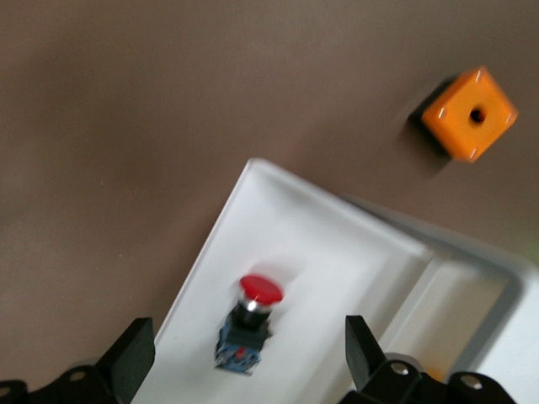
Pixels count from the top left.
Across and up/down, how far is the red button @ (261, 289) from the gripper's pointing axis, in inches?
0.1 inches right, 0.9 inches down
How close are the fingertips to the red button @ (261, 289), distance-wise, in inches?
4.1 inches
